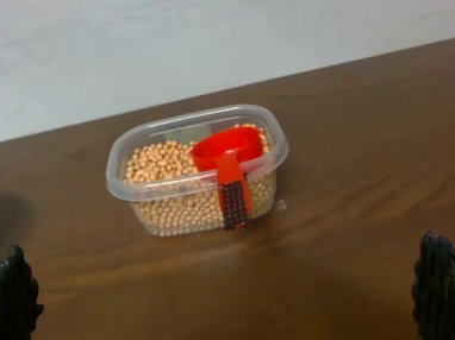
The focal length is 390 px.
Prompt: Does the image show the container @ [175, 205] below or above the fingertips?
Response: above

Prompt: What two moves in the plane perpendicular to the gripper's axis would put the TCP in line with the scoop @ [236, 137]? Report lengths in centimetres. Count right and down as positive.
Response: [+1.8, +7.3]

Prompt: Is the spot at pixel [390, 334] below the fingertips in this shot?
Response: yes

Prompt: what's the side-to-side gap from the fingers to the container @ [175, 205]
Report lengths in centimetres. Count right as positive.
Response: -3.5

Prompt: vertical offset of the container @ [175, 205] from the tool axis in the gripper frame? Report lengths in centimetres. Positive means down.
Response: +10.9

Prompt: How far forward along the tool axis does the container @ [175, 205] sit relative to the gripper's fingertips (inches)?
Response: 8.0

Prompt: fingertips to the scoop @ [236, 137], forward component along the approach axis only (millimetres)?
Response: 263

